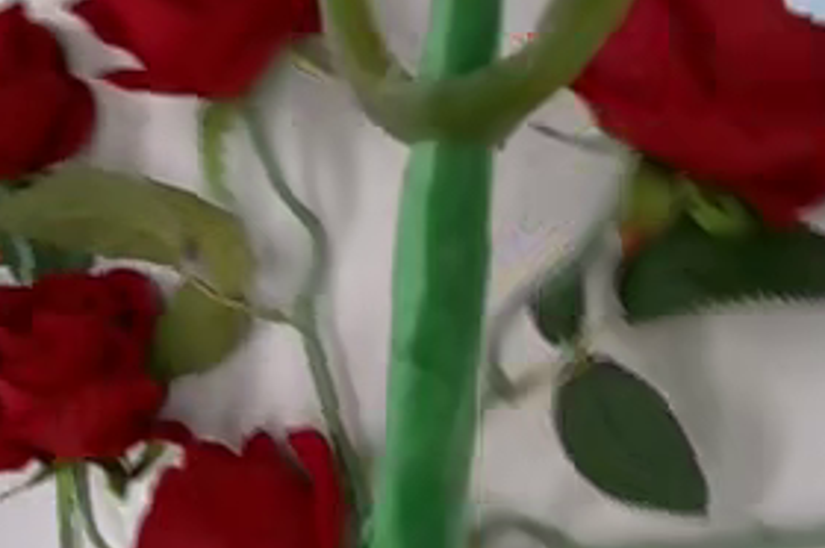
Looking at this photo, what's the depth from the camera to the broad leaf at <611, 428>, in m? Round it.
0.31
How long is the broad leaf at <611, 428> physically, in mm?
53
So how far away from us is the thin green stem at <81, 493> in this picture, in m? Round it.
0.49
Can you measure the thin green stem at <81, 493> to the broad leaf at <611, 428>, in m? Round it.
0.27
